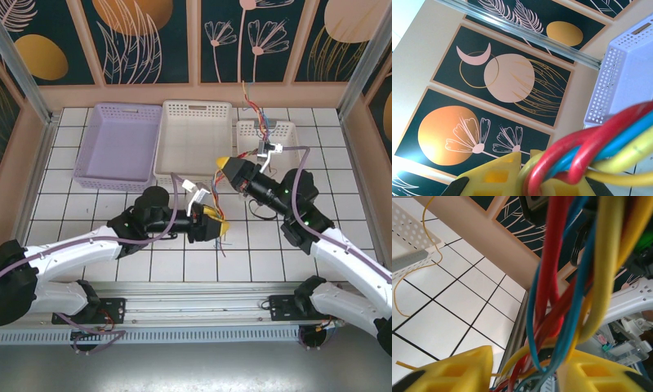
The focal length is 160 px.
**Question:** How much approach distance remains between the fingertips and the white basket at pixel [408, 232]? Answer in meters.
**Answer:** 0.316

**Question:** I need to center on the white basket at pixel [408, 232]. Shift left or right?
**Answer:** left

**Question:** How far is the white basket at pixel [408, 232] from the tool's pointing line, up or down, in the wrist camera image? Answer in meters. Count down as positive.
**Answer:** -0.037

